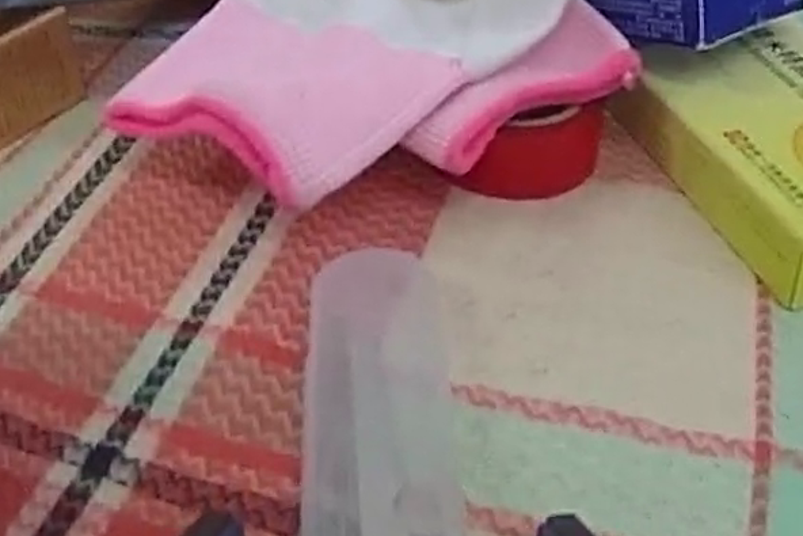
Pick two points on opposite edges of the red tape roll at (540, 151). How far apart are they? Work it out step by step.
Real size ≈ 2.1 cm
Edge pixels: (528, 113), (537, 198)
Size in the image = sqrt((537 - 528)^2 + (198 - 113)^2) = 85 px
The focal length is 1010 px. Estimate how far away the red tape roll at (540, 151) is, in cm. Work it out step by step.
Depth = focal length * real size / size in the image = 1010 * 2.1 / 85 = 25.0 cm
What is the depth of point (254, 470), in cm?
18.6
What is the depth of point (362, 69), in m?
0.24
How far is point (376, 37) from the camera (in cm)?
25.6
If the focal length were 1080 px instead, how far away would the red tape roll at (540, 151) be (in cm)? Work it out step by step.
Depth = focal length * real size / size in the image = 1080 * 2.1 / 85 = 26.7 cm
